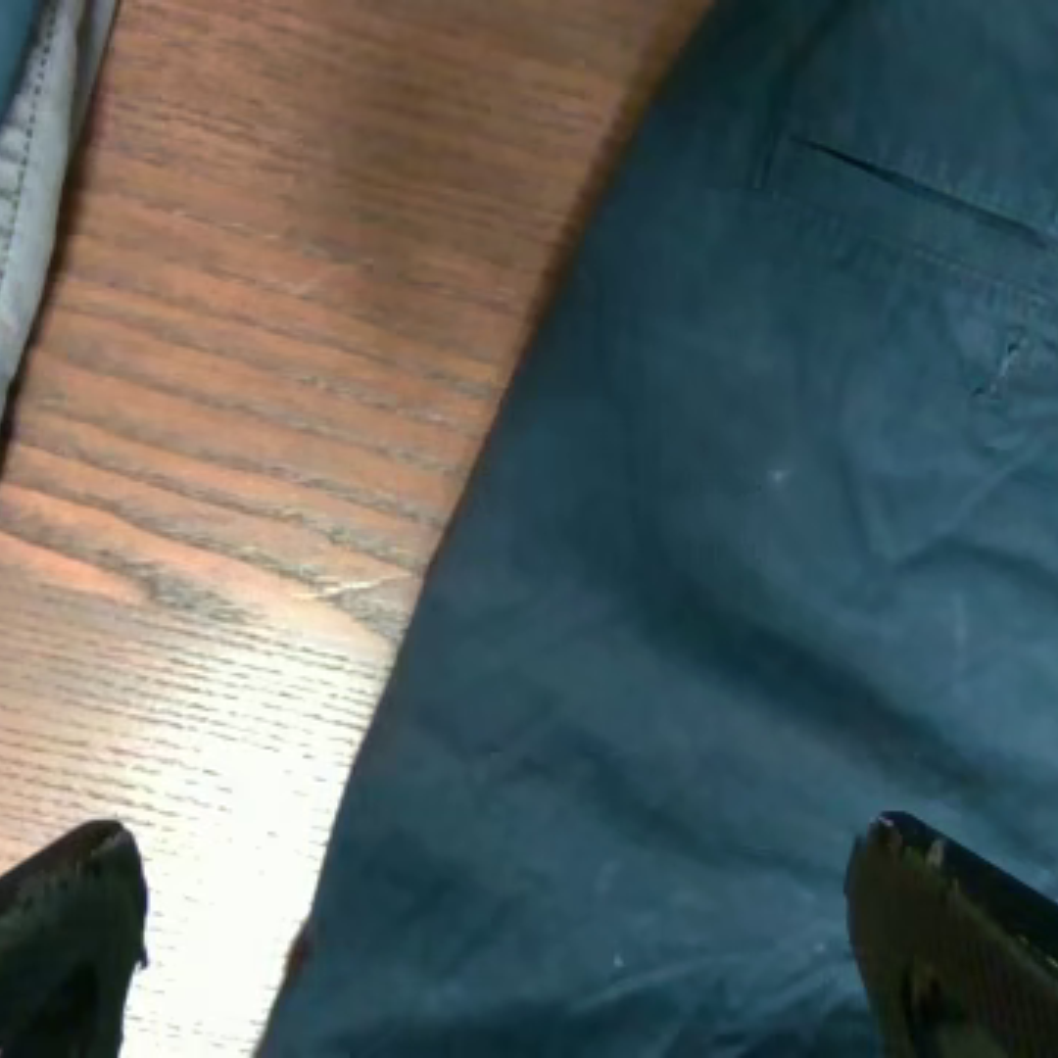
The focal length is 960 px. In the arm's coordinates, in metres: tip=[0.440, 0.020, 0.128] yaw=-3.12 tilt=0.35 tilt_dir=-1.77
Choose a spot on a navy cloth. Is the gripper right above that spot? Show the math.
Navy cloth: pixel (938, 542)
Going straight down, the gripper lands at: (450, 604)
Error right in the picture ≈ 0.120 m
Error up in the picture ≈ 0.015 m
Picture right, in the arm's axes = (cos(yaw), sin(yaw)) = (cos(-3.12), sin(-3.12)) = (-1.000, -0.022)
Picture up, in the arm's axes = (-sin(yaw), cos(yaw)) = (0.022, -1.000)
Move = error right * picture right + error up * picture up = 0.120 * (-1.000, -0.022) + 0.015 * (0.022, -1.000) = (-0.120, -0.018) m
Target = tip + move = (0.440, 0.020) + (-0.120, -0.018) = (0.320, 0.002) m
Distance to move = sqrt((-0.120)^2 + (-0.018)^2) = 0.121 m
Lined up (within 0.02 m)? 0.121 >= 0.02, so no
